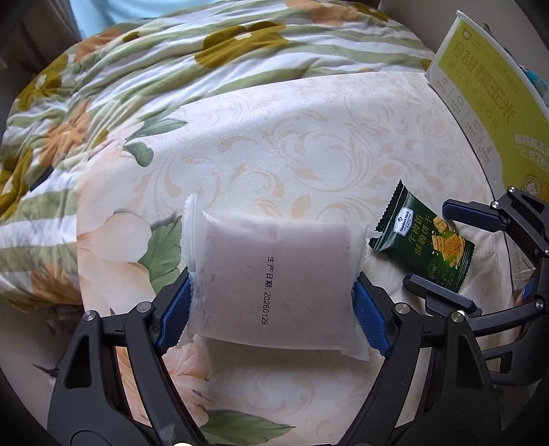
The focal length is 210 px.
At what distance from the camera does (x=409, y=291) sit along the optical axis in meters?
0.117

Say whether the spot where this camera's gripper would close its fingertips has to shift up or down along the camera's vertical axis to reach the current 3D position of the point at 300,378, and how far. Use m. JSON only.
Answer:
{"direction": "down", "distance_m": 0.070}

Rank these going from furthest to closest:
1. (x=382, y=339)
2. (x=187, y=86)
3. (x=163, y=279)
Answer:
(x=187, y=86) → (x=163, y=279) → (x=382, y=339)

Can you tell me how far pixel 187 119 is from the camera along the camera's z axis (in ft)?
0.522

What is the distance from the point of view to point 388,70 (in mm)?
464

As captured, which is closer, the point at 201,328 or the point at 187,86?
the point at 201,328

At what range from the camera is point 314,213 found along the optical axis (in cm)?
13.3

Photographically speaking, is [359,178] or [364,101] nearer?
[359,178]

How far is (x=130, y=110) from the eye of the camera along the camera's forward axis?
38.9 cm

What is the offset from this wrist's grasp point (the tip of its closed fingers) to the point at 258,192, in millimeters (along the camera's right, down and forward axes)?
(-10, -46, 6)

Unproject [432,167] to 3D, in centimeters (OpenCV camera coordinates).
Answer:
(14.0, -3.8, 14.8)

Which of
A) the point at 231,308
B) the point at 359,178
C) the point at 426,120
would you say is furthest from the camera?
the point at 426,120

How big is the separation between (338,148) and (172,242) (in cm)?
13.4

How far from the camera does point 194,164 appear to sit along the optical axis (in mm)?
142

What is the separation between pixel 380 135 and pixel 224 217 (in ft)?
0.468

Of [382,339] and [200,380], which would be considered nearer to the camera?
[382,339]

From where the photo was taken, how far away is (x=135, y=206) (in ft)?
0.430

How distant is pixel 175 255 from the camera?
0.122 m

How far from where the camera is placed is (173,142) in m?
0.147

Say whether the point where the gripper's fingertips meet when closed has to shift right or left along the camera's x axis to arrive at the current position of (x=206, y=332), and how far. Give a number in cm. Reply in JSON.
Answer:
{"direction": "left", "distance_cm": 3.4}

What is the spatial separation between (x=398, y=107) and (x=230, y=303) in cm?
22.0

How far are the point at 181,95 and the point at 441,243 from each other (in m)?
0.530

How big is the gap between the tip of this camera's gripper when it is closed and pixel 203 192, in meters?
0.067

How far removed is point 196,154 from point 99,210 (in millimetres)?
96

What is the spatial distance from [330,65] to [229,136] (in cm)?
45.0

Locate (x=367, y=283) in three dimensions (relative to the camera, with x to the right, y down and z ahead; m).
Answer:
(0.046, 0.036, 0.093)

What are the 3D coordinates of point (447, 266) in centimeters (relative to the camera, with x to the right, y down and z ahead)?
(12.8, 4.1, 11.4)
